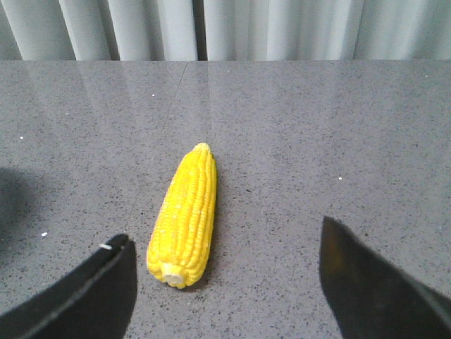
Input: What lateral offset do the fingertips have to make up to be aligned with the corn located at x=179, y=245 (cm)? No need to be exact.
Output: 4 centimetres to the left
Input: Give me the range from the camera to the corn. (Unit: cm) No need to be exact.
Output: ~27 centimetres
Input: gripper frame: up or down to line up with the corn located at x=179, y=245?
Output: down
